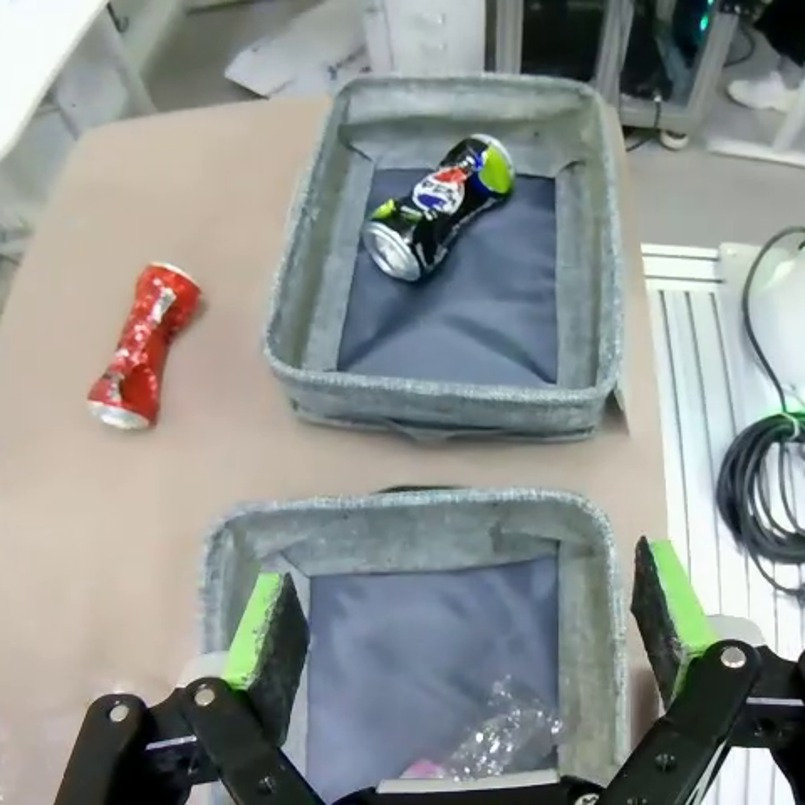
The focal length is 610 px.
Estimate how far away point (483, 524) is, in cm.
33.6
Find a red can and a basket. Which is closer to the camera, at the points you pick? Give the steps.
Red can: pixel (146, 344), depth ≈ 41.5 cm
Basket: pixel (440, 401), depth ≈ 35.9 cm
Depths: 35.9 < 41.5
Closer to the camera: basket
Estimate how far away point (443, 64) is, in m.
1.51
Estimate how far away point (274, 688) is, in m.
0.12
